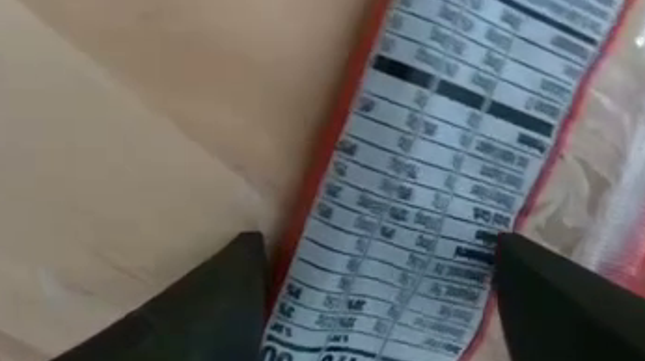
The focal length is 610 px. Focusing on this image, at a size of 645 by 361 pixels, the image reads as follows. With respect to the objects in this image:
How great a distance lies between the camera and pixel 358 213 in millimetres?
105

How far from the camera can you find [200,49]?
0.290 ft

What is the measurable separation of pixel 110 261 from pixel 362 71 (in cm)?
5.0

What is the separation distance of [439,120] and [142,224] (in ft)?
0.172

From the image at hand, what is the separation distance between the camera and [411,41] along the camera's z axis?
0.323 feet

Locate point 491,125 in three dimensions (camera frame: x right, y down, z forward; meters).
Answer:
(0.031, -0.010, 0.108)

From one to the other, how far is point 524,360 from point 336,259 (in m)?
0.034

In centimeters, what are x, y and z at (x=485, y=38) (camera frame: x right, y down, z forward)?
(2.8, -2.5, 10.3)

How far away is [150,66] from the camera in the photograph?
87 mm

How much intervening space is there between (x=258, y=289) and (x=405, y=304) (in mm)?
33

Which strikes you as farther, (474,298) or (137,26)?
(474,298)

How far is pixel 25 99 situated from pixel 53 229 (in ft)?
0.065

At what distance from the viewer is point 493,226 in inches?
4.53

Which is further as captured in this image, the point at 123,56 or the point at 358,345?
the point at 358,345

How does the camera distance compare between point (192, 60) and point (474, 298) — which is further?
point (474, 298)

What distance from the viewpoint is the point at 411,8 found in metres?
0.097

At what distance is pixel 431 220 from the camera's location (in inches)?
4.35

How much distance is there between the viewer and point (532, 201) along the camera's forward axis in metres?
0.117

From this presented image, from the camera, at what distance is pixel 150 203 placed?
93mm

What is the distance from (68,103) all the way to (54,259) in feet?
0.079

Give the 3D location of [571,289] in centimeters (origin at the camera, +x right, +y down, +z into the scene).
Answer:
(3.4, 1.5, 8.1)
